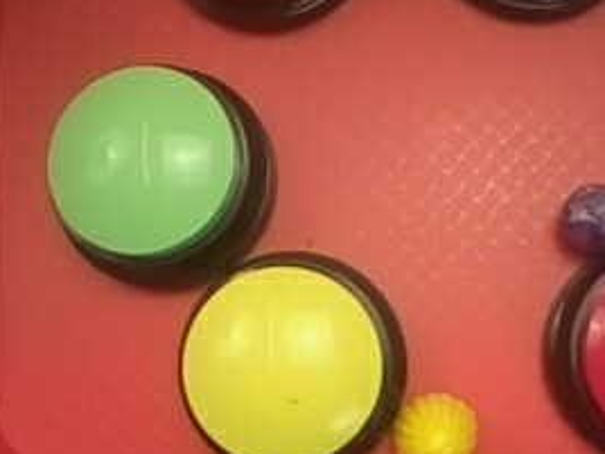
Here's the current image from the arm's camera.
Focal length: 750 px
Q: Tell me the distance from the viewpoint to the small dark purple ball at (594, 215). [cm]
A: 26.8 cm
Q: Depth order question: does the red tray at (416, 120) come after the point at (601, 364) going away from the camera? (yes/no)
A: yes
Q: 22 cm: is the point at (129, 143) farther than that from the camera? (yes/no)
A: yes
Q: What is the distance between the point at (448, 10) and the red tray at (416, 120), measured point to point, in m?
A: 0.049 m
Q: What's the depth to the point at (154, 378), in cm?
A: 30.6 cm
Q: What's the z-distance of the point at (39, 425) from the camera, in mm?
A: 310 mm
